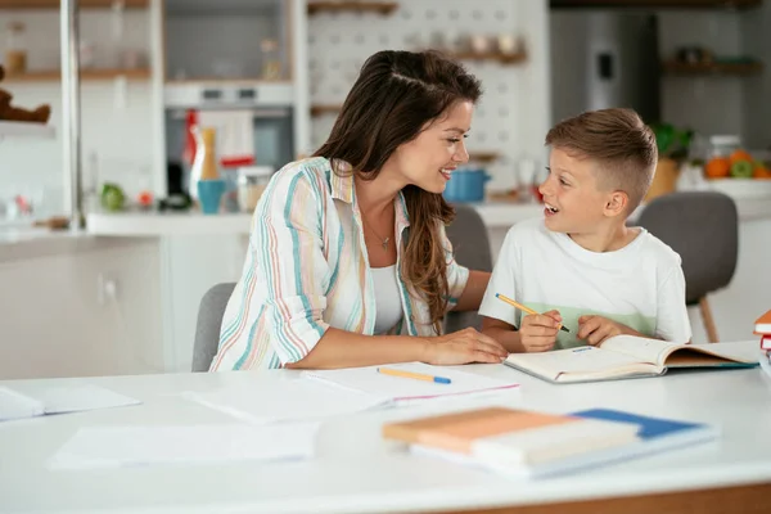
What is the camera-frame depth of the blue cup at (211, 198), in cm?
376.0
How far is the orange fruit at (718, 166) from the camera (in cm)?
409.0
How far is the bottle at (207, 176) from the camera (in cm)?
383.0
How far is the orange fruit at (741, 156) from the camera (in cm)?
412.1
